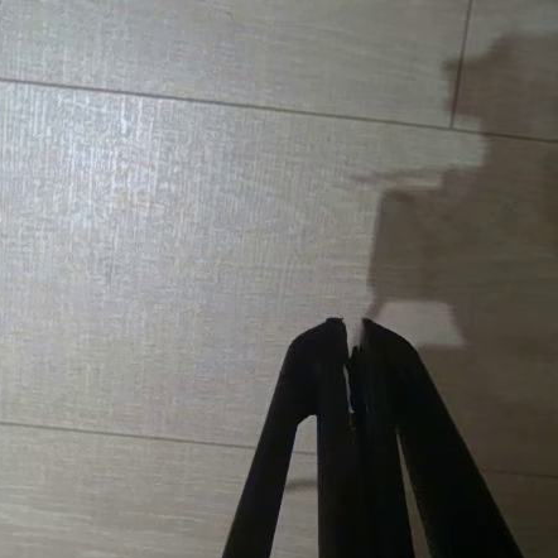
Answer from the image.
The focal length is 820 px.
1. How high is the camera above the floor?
It's 467 mm up.
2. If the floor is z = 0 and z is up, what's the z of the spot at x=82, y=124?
It's 0 mm up.
